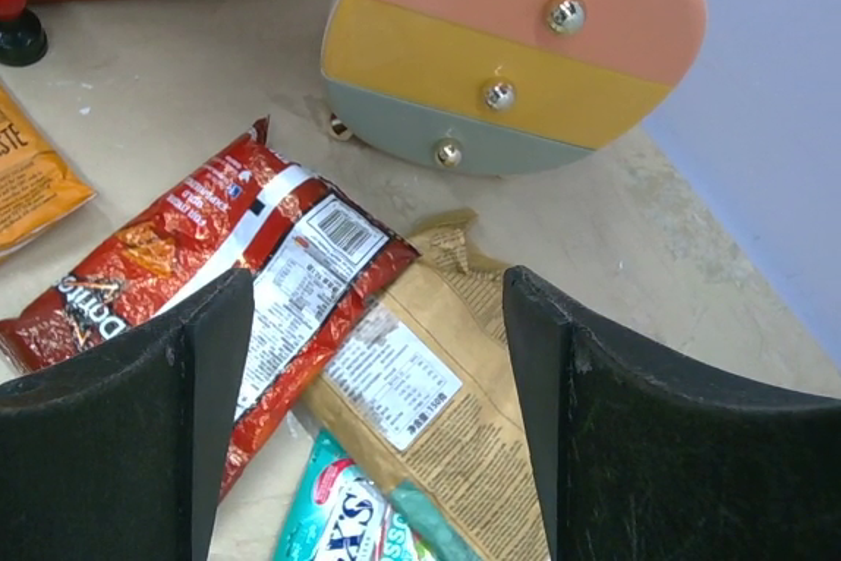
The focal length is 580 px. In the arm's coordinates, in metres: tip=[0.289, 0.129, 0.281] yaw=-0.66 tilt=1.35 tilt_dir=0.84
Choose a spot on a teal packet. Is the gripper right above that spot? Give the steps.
Teal packet: pixel (340, 520)
Going straight down, the gripper lands at: (265, 399)
Offset right in the image: about 0.055 m
Offset up in the image: about -0.069 m
Image right, in the arm's axes = (cos(yaw), sin(yaw)) = (cos(-0.66), sin(-0.66)) = (0.790, -0.613)
Image up, in the arm's axes = (-sin(yaw), cos(yaw)) = (0.613, 0.790)
Move = offset right * image right + offset up * image up = 0.055 * (0.790, -0.613) + (-0.069) * (0.613, 0.790) = (0.001, -0.088) m
New position = tip + move = (0.289, 0.129) + (0.001, -0.088) = (0.290, 0.041) m
Length of the move = sqrt(0.001^2 + (-0.088)^2) = 0.088 m
Lined up (within 0.02 m)? 0.088 >= 0.02, so no
